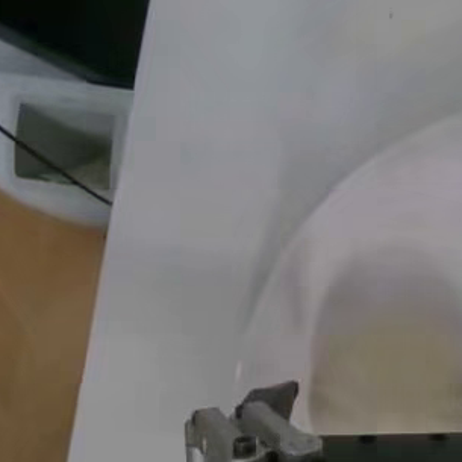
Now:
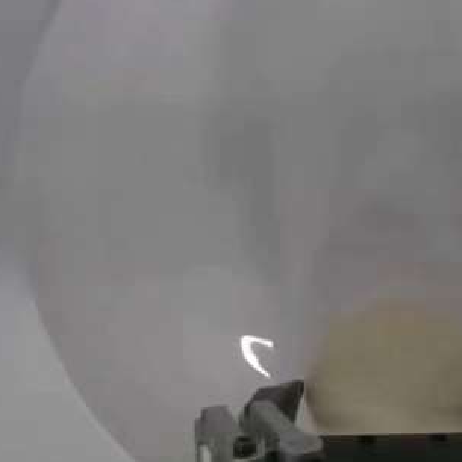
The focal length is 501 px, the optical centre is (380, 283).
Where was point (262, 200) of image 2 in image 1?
[434, 401]
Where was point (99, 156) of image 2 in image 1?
[302, 346]
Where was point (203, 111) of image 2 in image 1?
[395, 316]
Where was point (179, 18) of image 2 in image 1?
[390, 239]
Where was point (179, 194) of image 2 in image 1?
[362, 385]
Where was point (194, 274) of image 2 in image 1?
hidden
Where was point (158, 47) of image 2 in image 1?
[367, 260]
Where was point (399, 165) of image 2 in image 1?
out of view
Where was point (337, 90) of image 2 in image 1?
out of view
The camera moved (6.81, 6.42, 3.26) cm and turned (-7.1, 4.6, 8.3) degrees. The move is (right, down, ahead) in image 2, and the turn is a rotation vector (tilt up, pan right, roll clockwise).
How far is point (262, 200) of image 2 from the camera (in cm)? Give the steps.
Same point in image 1: (434, 401)
Lens distortion: small
With the camera's turn undone = (434, 401) rotated by (7.1, -4.6, -8.3) degrees = (405, 331)
Parallax in x = 405 - 262 = 143 px
Pixels from centre = 405 - 380 = 25 px
Depth = (focal length × move right - pixels from centre × move ahead) / parallax = (501 × 6.81 - 25 × 3.26) / 143 = (3411.81 - 81.5) / 143 = 3330.31 / 143 = 23.3 cm
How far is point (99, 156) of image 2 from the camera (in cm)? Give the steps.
Same point in image 1: (302, 346)
Lens distortion: small
With the camera's turn undone = (302, 346) rotated by (7.1, -4.6, -8.3) degrees = (267, 298)
Parallax in x = 267 - 99 = 168 px
Pixels from centre = 267 - 380 = -113 px
Depth = (focal length × move right - pixels from centre × move ahead) / parallax = (501 × 6.81 - (-113) × 3.26) / 168 = (3411.81 - (-368.38)) / 168 = 3780.19 / 168 = 22.5 cm
